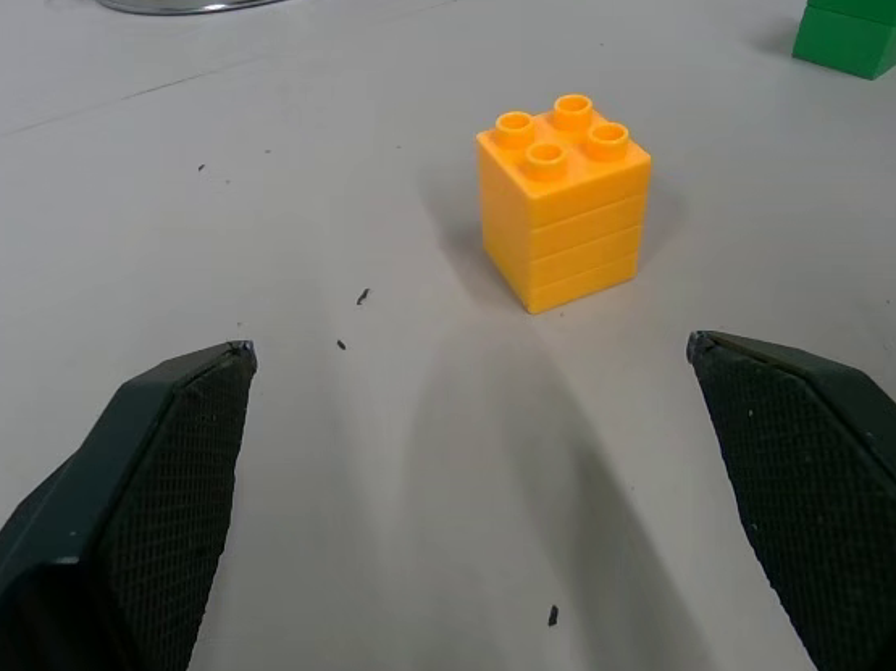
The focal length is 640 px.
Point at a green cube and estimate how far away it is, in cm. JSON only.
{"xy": [854, 45], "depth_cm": 21.5}
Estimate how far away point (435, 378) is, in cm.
14.9
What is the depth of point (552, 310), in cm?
15.9
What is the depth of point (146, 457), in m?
0.06
